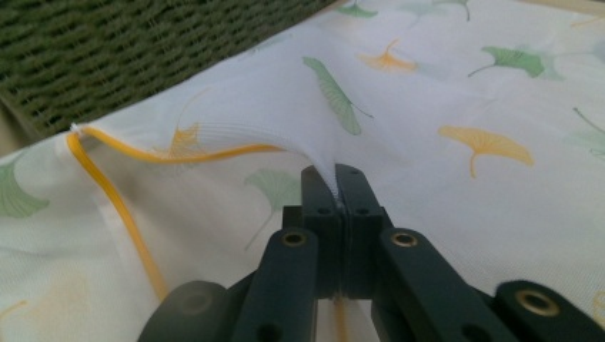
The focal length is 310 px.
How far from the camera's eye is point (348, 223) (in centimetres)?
7.9

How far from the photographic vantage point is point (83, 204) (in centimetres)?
19.4

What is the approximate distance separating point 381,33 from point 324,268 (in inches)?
11.84

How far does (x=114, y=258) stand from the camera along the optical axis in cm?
18.0

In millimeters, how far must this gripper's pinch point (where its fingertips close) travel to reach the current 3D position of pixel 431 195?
109

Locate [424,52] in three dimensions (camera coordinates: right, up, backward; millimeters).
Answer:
(114, 111, -289)

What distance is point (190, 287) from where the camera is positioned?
0.058m

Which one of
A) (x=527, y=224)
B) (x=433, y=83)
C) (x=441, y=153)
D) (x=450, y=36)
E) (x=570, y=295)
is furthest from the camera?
(x=450, y=36)

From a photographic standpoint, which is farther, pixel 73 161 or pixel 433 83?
pixel 433 83

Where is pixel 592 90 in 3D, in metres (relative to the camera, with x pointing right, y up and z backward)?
(0.218, 0.060, -0.231)

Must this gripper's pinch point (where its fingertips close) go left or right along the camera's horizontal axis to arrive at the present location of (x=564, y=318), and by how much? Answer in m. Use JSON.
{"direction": "right", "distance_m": 0.033}

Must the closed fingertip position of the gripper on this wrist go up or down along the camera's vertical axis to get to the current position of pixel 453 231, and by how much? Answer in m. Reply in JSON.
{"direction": "down", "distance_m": 0.028}

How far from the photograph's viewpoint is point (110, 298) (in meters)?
0.167

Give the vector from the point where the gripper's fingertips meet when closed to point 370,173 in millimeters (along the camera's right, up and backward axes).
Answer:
(37, 5, -96)

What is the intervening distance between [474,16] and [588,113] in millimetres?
154

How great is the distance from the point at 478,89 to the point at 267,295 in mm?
260

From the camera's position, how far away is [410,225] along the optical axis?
18.1 cm

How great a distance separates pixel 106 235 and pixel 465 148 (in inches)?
9.46

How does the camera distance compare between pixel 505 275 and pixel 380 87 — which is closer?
pixel 505 275

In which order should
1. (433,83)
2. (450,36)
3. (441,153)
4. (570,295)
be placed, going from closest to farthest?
(570,295) < (441,153) < (433,83) < (450,36)

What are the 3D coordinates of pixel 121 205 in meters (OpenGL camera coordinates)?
(-0.115, -0.023, -0.197)

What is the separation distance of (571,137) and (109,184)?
1.008 ft

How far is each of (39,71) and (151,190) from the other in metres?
0.121

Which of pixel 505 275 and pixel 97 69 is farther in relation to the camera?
pixel 97 69

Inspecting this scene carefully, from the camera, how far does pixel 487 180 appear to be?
196 mm

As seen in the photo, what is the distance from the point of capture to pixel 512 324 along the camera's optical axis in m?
0.052

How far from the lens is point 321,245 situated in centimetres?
8.0
